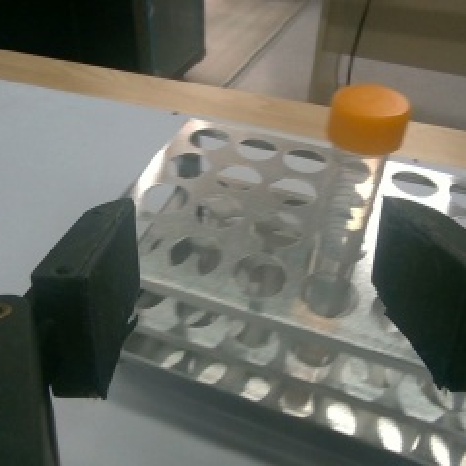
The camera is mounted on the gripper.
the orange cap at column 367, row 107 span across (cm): 2
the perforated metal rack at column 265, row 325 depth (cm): 12
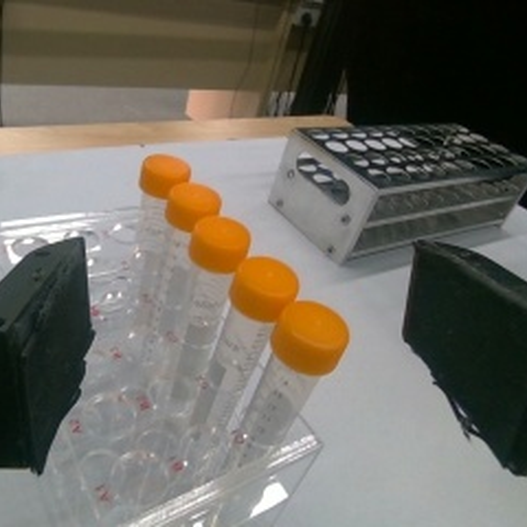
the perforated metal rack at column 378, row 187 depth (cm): 34
